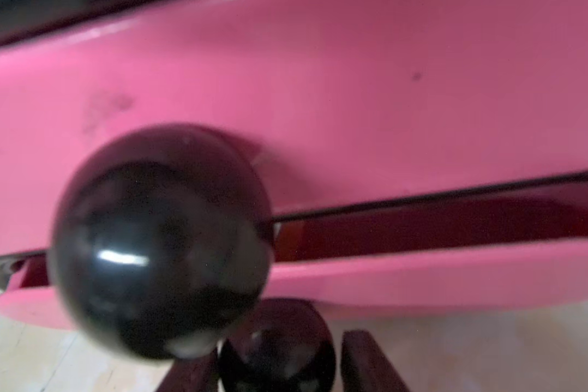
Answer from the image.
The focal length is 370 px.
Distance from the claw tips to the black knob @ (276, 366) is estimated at 0.010m.
